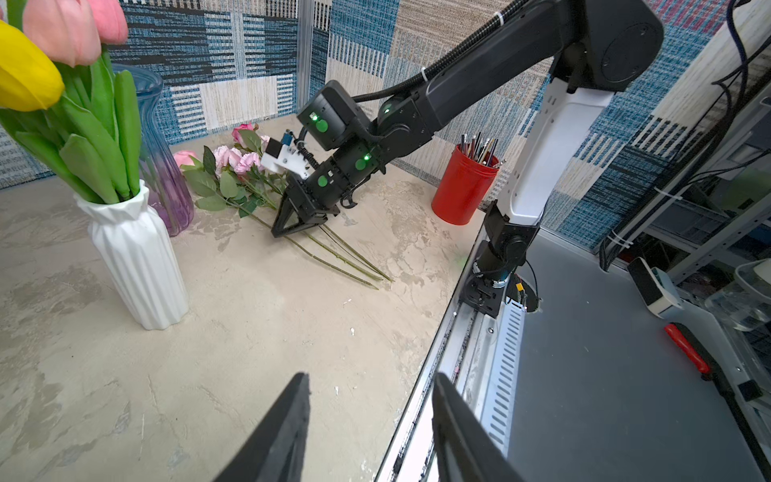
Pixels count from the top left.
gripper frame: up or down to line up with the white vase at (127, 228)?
down
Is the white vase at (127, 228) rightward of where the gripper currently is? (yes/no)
no
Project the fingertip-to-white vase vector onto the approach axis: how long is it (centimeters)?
16.6 centimetres
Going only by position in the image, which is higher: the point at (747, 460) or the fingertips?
the fingertips
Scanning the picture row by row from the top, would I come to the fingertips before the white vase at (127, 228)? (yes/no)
no
